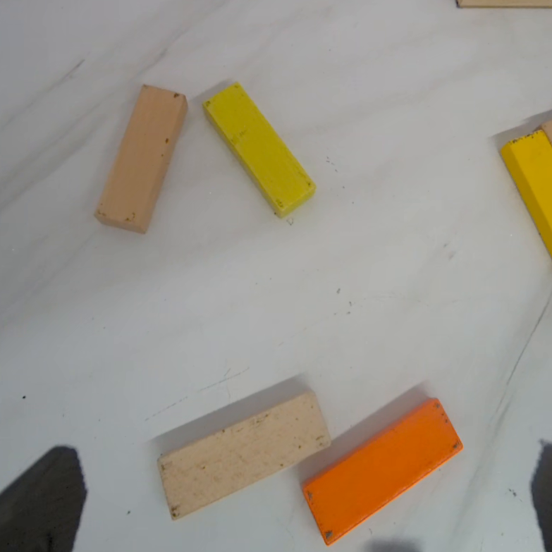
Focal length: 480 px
> How long does the loose beige block near (245, 454) measure from end to end, in centimetres? A rough figure will do. Leave out the unit.
9
> What's the as-the-crow-flies distance from the loose orange block near (381, 468) to the loose beige block near (245, 454), in centimetres? A rough figure will do. Leave out the unit.
7
